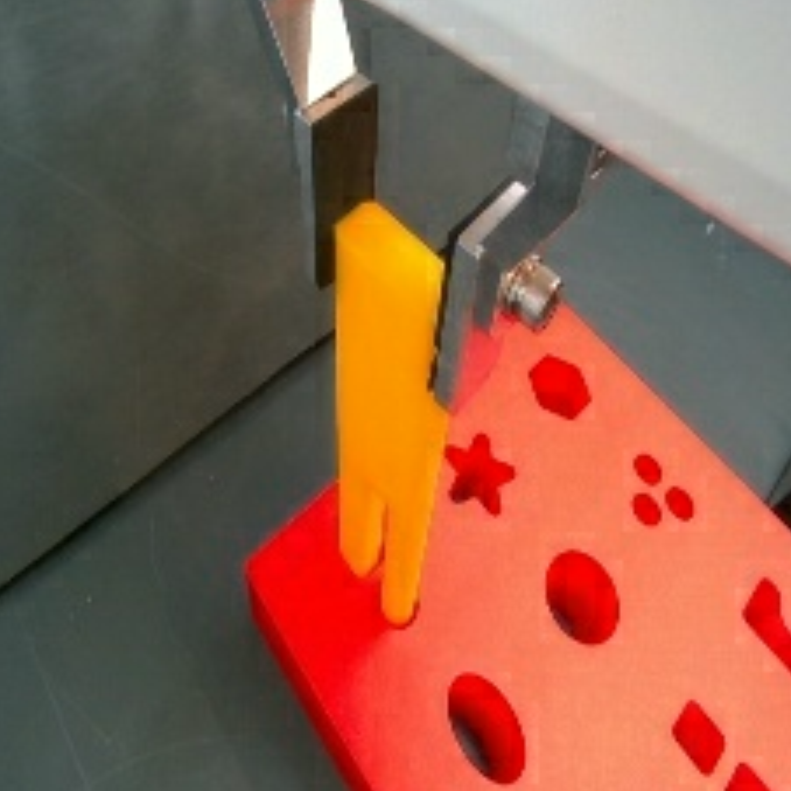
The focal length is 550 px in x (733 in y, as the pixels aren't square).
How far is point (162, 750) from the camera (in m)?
0.263
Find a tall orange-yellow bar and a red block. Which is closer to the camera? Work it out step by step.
Tall orange-yellow bar: pixel (390, 432), depth ≈ 17.9 cm
Red block: pixel (568, 677), depth ≈ 24.5 cm
Compare the depths: 17.9 < 24.5
Closer: tall orange-yellow bar
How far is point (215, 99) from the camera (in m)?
0.308
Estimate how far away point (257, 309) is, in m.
0.346
